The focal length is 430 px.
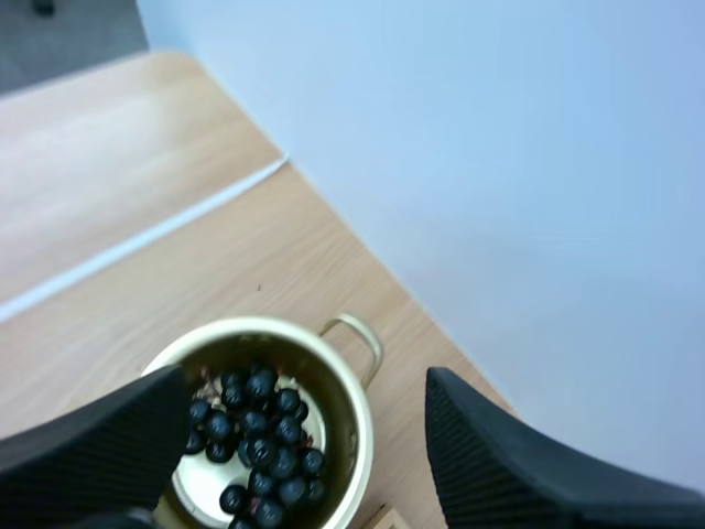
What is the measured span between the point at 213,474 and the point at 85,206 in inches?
11.13

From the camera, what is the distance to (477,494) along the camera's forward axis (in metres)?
0.078

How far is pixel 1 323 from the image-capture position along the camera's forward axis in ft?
1.144

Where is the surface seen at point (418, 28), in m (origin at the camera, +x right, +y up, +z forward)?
(0.039, 0.148, 0.260)

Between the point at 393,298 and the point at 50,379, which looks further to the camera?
the point at 393,298

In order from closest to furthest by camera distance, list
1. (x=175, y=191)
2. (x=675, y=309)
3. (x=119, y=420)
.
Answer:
(x=119, y=420)
(x=675, y=309)
(x=175, y=191)

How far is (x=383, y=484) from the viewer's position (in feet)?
1.152

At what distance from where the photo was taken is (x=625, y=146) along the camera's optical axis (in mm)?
206

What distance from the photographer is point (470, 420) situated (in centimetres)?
8.2

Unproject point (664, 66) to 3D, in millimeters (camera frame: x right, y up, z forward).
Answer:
(130, 85, 177)

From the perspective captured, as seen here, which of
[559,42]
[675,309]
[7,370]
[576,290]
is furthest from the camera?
[7,370]

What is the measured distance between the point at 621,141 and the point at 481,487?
0.196m

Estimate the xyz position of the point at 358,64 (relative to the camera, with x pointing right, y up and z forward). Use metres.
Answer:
(0.003, 0.153, 0.318)

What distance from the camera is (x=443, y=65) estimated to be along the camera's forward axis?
0.261m

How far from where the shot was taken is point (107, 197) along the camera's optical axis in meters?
0.422

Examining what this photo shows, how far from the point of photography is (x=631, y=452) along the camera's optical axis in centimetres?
31.5

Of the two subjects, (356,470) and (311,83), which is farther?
(311,83)

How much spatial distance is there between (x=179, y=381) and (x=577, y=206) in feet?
0.746

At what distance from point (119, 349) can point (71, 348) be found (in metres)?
0.037

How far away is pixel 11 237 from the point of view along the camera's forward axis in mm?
383

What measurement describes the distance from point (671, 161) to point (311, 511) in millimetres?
289

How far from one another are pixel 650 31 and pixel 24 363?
454 millimetres

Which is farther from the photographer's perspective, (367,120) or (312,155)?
(312,155)
